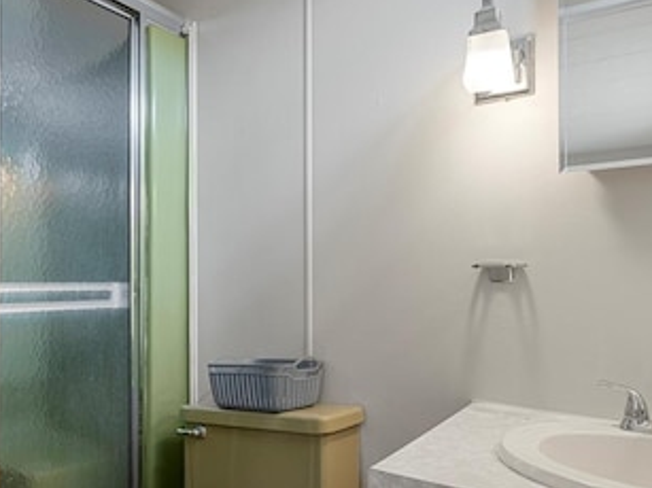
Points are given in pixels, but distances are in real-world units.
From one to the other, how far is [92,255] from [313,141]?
75 cm

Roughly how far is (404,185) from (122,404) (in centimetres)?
110

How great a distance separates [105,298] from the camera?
1.64 meters

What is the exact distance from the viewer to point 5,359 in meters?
1.40

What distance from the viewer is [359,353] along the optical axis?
4.84 ft

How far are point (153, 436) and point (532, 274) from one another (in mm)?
1232

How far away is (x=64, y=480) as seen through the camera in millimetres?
1504

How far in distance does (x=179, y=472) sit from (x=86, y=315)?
2.00ft

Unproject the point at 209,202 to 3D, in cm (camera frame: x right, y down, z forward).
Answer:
(-39, -13, 180)

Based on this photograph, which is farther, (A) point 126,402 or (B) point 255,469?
(A) point 126,402

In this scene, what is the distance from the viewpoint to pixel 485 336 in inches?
51.0

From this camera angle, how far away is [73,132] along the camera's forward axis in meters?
1.61

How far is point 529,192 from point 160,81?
1.19 meters

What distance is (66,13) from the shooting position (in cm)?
162

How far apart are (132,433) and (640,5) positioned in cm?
175

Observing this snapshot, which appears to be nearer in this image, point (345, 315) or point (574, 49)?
point (574, 49)

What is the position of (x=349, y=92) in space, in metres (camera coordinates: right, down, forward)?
(0.06, -0.42, 1.55)

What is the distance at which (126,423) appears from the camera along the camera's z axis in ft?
5.44

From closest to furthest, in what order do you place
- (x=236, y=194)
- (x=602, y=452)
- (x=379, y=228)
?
(x=602, y=452)
(x=379, y=228)
(x=236, y=194)

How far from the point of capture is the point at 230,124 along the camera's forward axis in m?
1.77

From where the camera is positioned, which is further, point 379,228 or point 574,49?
point 379,228

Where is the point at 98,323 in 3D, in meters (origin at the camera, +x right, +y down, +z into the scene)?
(-0.70, 0.25, 1.62)

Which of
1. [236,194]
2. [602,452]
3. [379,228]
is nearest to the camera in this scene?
[602,452]
